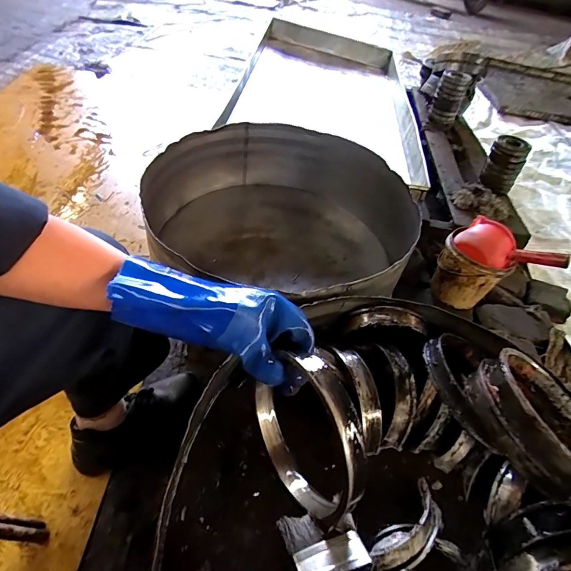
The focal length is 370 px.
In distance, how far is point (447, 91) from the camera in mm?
1612

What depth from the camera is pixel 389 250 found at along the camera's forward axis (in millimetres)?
985

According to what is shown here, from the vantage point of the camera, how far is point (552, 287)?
3.750ft

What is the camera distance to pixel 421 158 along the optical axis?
117.9cm

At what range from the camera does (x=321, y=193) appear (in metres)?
1.07

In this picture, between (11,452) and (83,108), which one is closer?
(11,452)

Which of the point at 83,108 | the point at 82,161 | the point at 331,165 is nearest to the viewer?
the point at 331,165

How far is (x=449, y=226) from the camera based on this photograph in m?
1.20

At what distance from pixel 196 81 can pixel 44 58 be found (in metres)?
0.79

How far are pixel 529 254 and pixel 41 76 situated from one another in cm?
226.7

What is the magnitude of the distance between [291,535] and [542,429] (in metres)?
0.28

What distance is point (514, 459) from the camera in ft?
1.37

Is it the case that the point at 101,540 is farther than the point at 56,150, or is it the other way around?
the point at 56,150

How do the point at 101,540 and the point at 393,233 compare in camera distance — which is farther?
the point at 393,233

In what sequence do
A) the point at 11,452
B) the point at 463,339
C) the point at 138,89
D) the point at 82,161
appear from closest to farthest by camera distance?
the point at 463,339 → the point at 11,452 → the point at 82,161 → the point at 138,89

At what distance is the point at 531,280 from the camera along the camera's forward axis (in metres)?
1.17

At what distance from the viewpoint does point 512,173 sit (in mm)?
1258

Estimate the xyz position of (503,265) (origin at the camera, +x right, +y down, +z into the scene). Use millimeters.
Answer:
(550, -51, 932)

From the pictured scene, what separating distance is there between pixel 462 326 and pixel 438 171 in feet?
3.36

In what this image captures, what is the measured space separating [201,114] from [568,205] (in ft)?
5.67

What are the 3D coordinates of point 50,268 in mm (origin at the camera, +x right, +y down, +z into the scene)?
(-226, -16, 350)

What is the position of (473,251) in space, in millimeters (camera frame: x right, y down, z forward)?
(471, -87, 926)

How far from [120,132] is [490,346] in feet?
5.86
